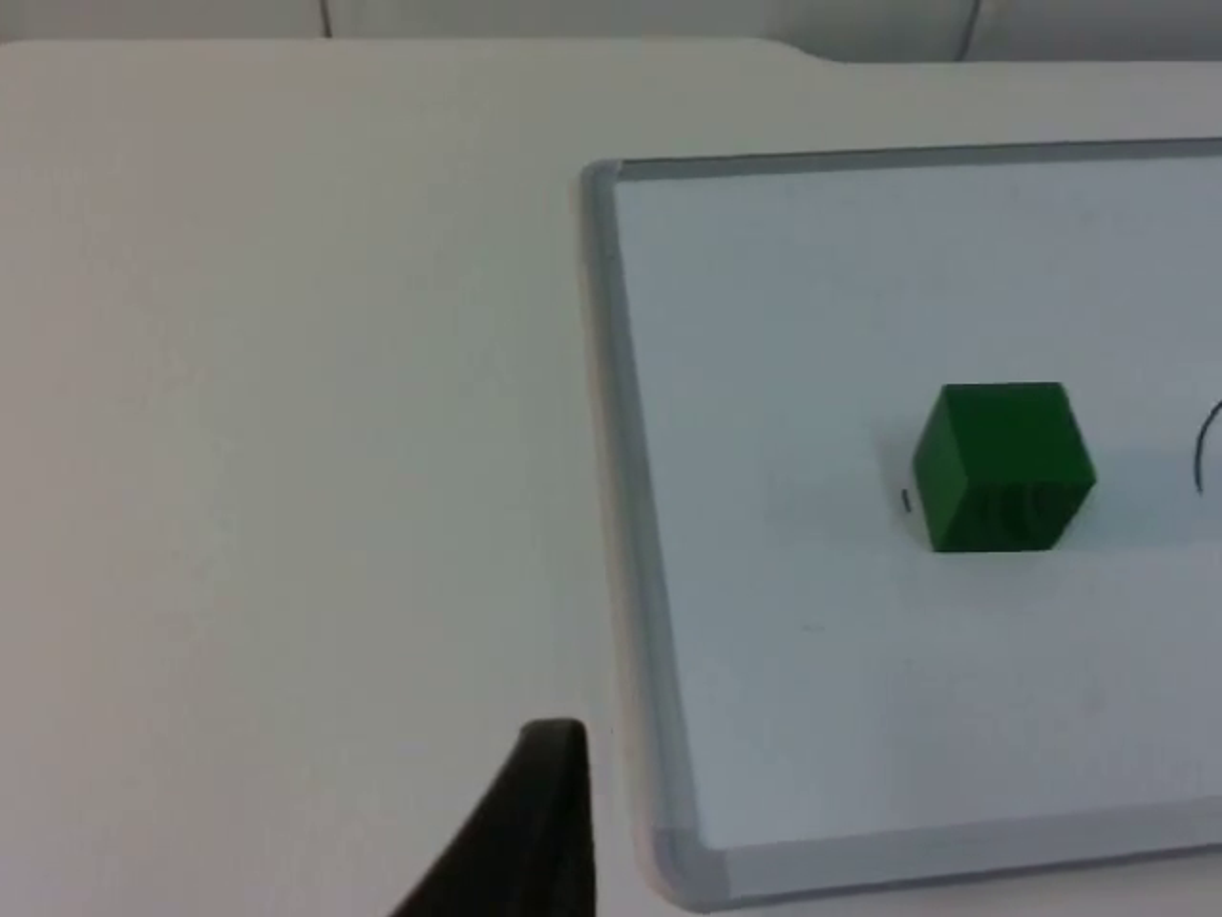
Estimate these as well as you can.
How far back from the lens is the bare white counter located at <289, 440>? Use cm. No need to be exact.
About 50 centimeters.
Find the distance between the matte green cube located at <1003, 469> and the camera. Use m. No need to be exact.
About 0.44 meters.
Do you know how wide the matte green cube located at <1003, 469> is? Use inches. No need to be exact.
About 3 inches.
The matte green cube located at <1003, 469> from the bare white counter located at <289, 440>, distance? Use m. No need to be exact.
About 0.29 meters.
